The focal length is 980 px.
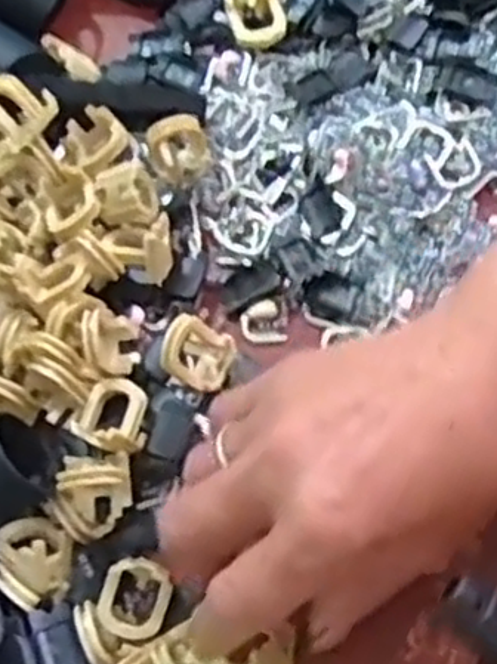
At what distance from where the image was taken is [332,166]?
14.51 inches

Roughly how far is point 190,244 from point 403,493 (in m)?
0.161

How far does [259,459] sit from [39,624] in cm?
10.1

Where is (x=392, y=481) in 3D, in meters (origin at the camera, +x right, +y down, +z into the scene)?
(0.037, 0.038, 0.248)

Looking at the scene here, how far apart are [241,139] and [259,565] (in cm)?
19.5

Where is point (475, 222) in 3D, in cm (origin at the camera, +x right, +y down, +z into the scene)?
(8.4, -4.1, 35.8)

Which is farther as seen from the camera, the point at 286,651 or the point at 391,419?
the point at 286,651

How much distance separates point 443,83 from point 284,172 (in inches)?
2.72

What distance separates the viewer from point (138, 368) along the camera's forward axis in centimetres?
35.7

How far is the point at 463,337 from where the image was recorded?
260 millimetres

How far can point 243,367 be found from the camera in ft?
1.174

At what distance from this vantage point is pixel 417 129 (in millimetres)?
369

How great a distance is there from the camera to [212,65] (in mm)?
403

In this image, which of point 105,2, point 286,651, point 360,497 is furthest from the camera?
point 105,2

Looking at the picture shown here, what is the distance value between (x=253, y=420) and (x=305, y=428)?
0.029 m

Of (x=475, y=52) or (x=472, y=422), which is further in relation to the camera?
(x=475, y=52)

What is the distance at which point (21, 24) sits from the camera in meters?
0.423

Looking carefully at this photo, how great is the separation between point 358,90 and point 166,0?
0.097 meters

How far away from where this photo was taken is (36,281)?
1.184 ft

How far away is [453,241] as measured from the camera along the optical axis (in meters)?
0.357

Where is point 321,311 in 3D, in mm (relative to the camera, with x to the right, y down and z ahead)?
(27, -7, 356)

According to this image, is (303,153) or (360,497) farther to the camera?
(303,153)

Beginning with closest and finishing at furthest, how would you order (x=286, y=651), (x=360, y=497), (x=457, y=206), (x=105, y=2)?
(x=360, y=497) < (x=286, y=651) < (x=457, y=206) < (x=105, y=2)
